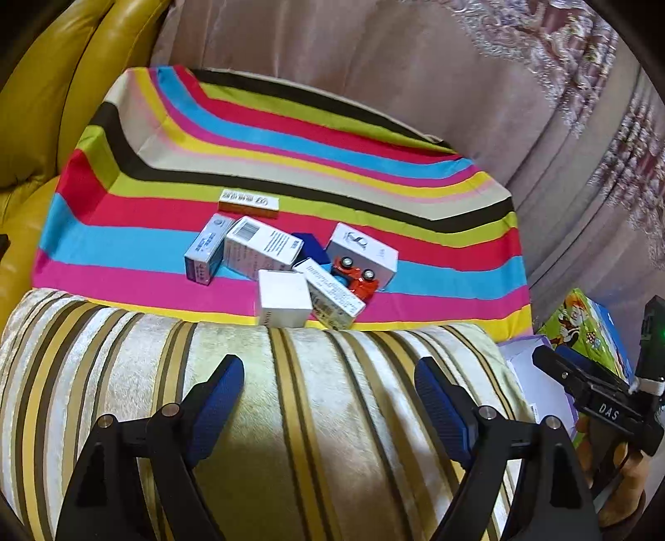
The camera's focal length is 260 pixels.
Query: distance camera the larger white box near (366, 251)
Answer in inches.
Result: I'd estimate 11.0 inches.
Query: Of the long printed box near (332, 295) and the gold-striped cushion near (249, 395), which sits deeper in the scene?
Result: I think the long printed box.
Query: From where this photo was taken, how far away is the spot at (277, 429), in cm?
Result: Looks like 10.6 centimeters.
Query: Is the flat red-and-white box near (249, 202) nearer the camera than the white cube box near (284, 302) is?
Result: nope
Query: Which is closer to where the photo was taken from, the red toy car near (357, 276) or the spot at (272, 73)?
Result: Looks like the red toy car near (357, 276).
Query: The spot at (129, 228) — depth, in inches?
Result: Depth: 8.8 inches.
